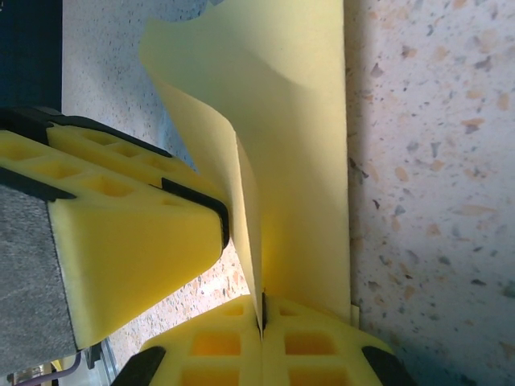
For the tool to point directly at the yellow paper at (261,60), does it move up or down in the camera picture?
=> up
How far forward along the gripper's pointing direction does the yellow paper at (261,60) sit relative to the gripper's fingertips? (Unit: mm)
=> 33mm
